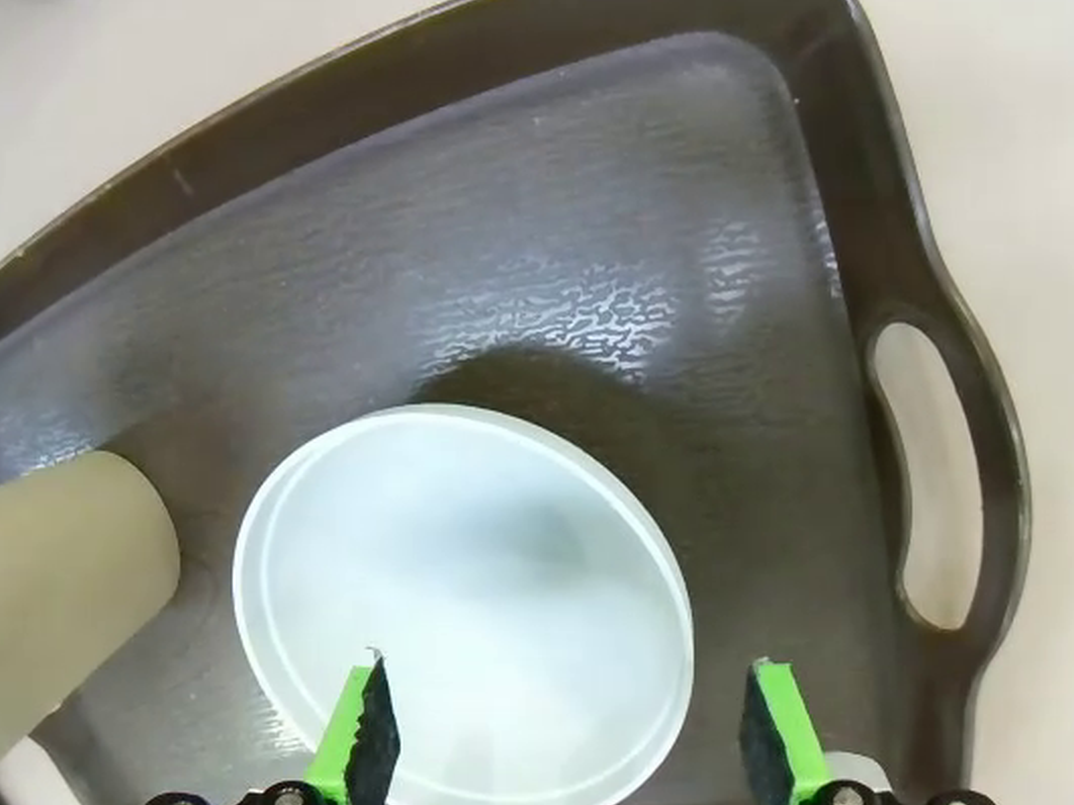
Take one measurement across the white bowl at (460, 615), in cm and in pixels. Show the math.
Real span ≈ 11.1 cm
Opposite edges: (272, 474), (664, 756)
Span in the image = √((664 - 272)² + (756 - 474)²) = 483 px
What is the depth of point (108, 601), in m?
0.20
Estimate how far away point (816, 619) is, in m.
0.20
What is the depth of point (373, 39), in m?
0.15
